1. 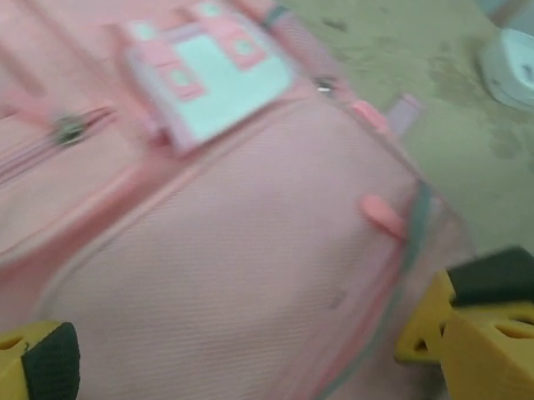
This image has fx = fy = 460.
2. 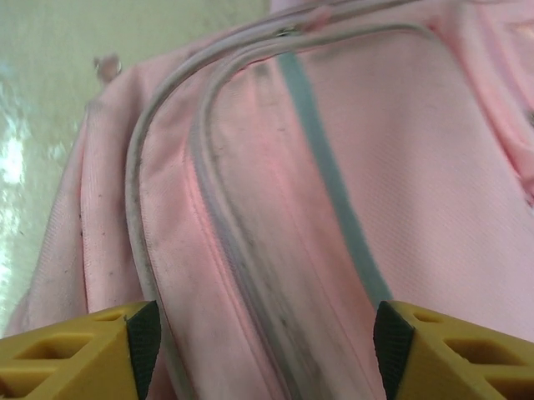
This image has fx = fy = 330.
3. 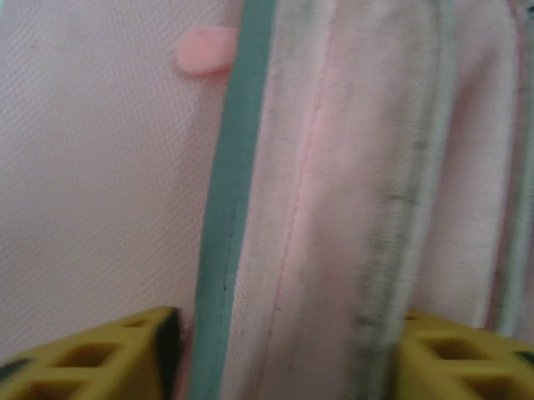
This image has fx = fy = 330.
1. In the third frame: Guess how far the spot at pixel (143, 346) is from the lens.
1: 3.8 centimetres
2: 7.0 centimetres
2: 7.0 centimetres
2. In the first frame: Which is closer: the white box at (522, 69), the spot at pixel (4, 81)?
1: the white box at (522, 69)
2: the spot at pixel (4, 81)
2: the spot at pixel (4, 81)
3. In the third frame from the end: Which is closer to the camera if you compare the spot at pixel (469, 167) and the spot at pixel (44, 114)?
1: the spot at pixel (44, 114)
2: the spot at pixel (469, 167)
1: the spot at pixel (44, 114)
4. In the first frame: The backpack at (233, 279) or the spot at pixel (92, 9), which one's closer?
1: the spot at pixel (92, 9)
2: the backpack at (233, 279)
2: the backpack at (233, 279)
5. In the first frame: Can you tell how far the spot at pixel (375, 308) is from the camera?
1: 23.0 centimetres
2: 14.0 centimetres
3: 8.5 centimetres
1: 23.0 centimetres
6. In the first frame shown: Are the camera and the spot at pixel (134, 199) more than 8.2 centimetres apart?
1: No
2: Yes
2: Yes
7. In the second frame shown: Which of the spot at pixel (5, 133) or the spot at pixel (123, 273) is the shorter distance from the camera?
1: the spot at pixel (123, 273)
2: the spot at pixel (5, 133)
1: the spot at pixel (123, 273)
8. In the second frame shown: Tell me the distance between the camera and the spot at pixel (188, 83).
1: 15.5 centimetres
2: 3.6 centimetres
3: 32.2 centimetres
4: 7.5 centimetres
1: 15.5 centimetres
